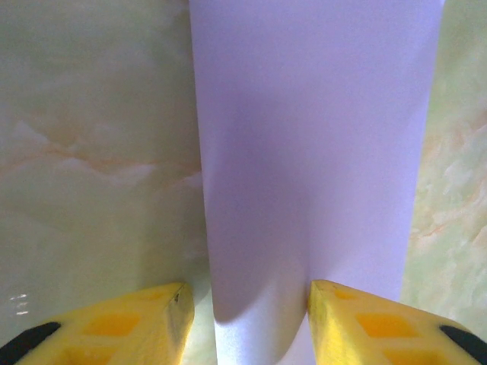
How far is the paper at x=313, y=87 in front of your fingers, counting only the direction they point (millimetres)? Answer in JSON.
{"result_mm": 24}
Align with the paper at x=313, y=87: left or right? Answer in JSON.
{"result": "right"}
